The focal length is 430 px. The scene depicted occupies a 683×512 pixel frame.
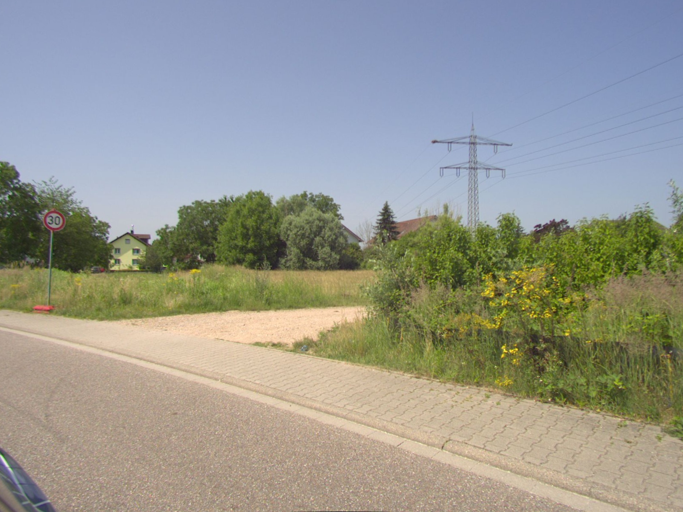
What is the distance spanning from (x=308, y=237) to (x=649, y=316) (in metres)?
52.0

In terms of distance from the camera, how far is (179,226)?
2443 inches

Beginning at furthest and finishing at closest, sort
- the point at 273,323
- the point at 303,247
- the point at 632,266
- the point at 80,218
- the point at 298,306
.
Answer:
1. the point at 80,218
2. the point at 303,247
3. the point at 298,306
4. the point at 273,323
5. the point at 632,266

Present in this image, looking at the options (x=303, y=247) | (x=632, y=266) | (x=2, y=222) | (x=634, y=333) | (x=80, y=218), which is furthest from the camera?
(x=80, y=218)

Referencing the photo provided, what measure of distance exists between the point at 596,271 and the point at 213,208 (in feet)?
205

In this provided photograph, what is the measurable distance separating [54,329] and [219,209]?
55757 millimetres

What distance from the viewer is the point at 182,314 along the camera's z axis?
36.0 feet

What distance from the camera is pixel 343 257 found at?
60652mm

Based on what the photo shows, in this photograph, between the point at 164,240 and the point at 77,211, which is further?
the point at 77,211

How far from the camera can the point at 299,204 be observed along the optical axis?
218 feet

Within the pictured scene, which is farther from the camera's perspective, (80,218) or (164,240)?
(80,218)

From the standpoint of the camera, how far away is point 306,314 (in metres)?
12.5

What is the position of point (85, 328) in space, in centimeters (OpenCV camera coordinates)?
(-567, 156, 948)

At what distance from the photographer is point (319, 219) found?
57.5 m

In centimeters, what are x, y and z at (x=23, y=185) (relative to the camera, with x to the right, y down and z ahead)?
(-4467, -959, 6007)

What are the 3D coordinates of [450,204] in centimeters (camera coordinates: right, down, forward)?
(1643, -754, 6421)

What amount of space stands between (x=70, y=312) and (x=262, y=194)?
52.5 m

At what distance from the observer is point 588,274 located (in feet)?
20.0

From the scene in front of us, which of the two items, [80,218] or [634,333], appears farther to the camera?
[80,218]

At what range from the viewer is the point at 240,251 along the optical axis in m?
54.2

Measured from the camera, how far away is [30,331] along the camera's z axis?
9.43 meters

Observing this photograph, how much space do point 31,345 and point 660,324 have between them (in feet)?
31.4

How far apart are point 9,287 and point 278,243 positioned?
4518 cm
